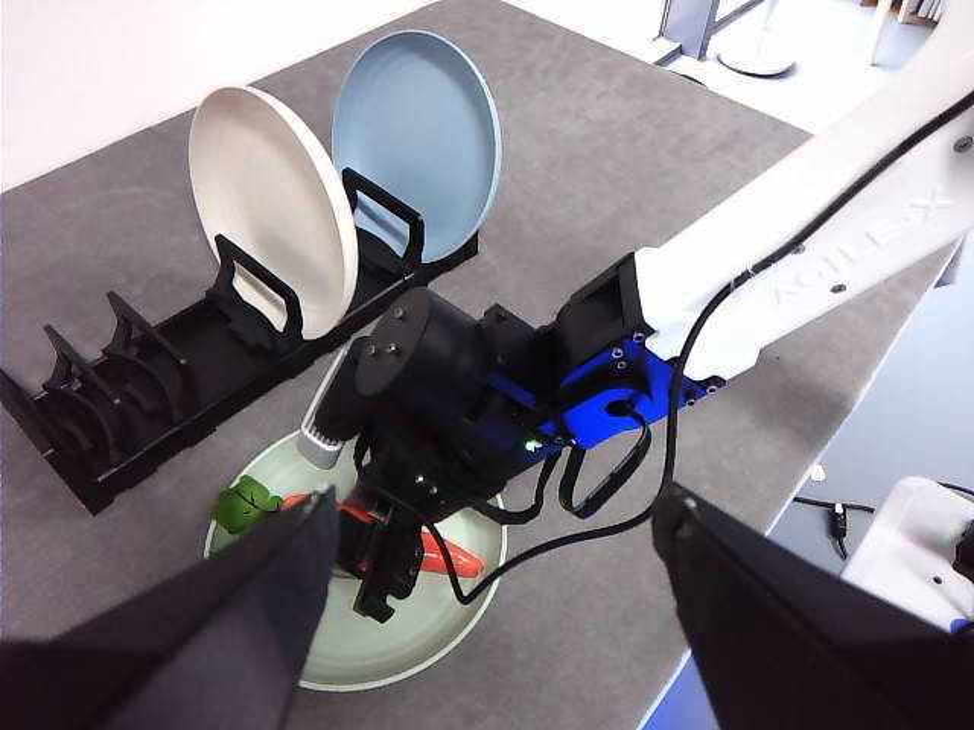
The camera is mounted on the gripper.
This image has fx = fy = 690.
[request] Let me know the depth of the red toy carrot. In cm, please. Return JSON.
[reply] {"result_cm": 47.2}
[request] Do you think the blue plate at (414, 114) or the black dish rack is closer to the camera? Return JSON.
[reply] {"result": "black dish rack"}
